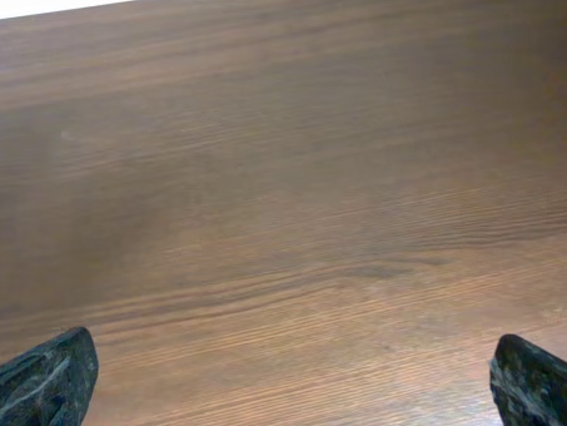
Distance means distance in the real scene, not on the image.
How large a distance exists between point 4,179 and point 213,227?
0.22 meters

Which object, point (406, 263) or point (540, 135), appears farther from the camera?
point (540, 135)

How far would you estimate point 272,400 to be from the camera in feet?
1.07

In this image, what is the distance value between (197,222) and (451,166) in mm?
267

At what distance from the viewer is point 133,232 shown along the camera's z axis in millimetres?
392

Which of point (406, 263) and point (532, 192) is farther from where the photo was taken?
point (532, 192)

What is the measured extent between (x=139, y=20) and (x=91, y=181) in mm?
231

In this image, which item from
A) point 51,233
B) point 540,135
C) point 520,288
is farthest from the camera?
point 540,135

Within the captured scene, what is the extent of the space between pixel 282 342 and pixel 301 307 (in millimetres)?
34

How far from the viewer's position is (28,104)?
1.503 ft

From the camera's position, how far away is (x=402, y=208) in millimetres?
399

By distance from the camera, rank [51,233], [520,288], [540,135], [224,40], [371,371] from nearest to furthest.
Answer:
[371,371] → [520,288] → [51,233] → [540,135] → [224,40]

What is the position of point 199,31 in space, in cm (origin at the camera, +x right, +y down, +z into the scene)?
(-10.3, -22.4, 50.5)

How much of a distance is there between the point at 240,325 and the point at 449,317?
0.18m

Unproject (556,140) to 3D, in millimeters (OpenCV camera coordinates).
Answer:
(301, -79, 433)

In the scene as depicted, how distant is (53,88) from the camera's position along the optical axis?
1.537 ft

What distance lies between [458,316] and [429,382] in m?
0.06

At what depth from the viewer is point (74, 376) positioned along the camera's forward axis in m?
0.09

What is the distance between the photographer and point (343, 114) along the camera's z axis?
449mm

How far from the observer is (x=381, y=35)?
50.0 cm

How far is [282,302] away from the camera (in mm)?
361

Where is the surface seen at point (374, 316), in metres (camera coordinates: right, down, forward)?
(0.081, 0.091, 0.355)

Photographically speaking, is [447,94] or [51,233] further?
[447,94]
